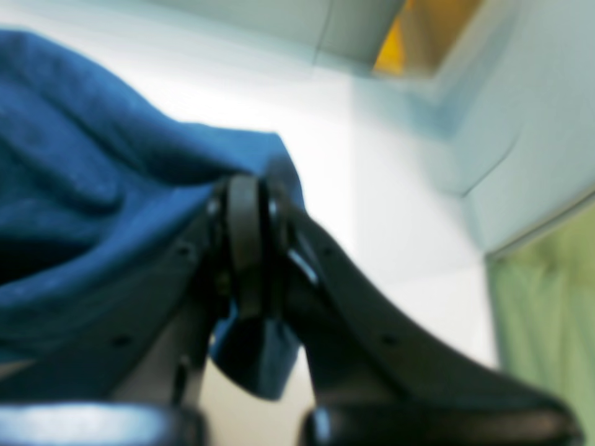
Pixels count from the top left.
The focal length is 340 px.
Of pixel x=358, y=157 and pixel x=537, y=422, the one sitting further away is pixel x=358, y=157.
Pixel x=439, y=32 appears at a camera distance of 63.7 centimetres.
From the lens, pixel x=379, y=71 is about 58.4 centimetres away.
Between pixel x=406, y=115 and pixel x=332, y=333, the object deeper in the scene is pixel x=406, y=115.
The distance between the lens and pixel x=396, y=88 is 57.3 centimetres.
